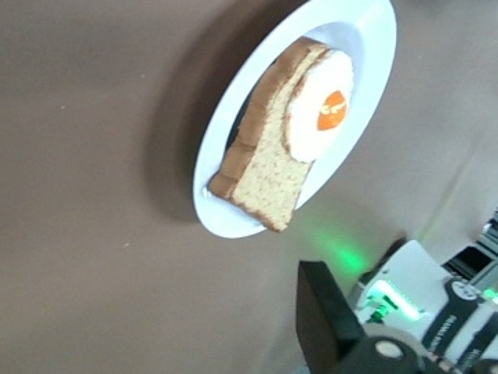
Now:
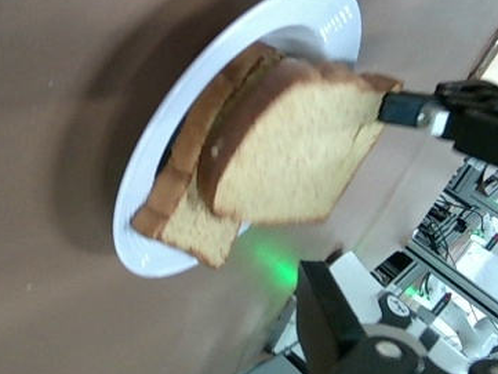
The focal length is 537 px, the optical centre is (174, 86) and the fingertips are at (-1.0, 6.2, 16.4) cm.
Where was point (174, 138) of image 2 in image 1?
[240, 118]
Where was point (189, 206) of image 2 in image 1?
[255, 174]
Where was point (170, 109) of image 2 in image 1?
[233, 94]
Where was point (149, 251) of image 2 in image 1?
[222, 212]
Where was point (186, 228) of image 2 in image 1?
[253, 193]
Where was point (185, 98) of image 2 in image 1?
[245, 85]
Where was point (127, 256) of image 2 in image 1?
[204, 214]
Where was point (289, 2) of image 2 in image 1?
[328, 2]
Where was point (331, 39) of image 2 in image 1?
[368, 33]
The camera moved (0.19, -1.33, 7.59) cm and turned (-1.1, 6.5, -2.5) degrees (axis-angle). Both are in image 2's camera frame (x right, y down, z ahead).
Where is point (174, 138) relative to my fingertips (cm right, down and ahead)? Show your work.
Match in image 1: (240, 118)
Lens distortion: small
Corrected for the turn = (240, 118) rotated by (1.1, -6.5, 2.5) degrees = (178, 109)
Parallax in y = 109 − 138 = -29 px
Pixels from centre = 109 − 86 = 23 px
Depth = (focal length × move down − pixels from centre × move ahead) ÷ parallax = (537 × (-1.33) − 23 × 7.59) ÷ (-29) = (-714.21 − 174.57) ÷ (-29) = -888.78 ÷ (-29) = 30.6 cm
Right of the camera = (x − centre x) × depth ÷ focal length = (174 − 174) × 30.6 ÷ 537 = 0.0 cm
Down from the camera = (y − centre y) × depth ÷ focal length = (138 − 86) × 30.6 ÷ 537 = 3.0 cm
Offset = (right, down, depth) − fingertips = (0.0, 3.0, 30.6) − (-1.0, 6.2, 16.4) = (1.0, -3.2, 14.2) cm
If I closed now, would that point be between the fingertips? no
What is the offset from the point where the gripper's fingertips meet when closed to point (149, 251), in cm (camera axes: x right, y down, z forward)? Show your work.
Match in image 1: (222, 212)
Lens distortion: small
Corrected for the turn = (222, 212) rotated by (1.1, -6.5, 2.5) degrees = (156, 201)
Parallax in y = 201 − 251 = -50 px
Pixels from centre = 201 − 86 = 115 px
Depth = (focal length × move down − pixels from centre × move ahead) ÷ parallax = (537 × (-1.33) − 115 × 7.59) ÷ (-50) = (-714.21 − 872.85) ÷ (-50) = -1587.06 ÷ (-50) = 31.7 cm
Right of the camera ≈ -1.4 cm
Down from the camera ≈ 9.9 cm
Offset = (right, down, depth) − fingertips = (-1.4, 9.9, 31.7) − (-1.0, 6.2, 16.4) = (-0.4, 3.7, 15.3) cm
If I closed now, would that point be between the fingertips? no
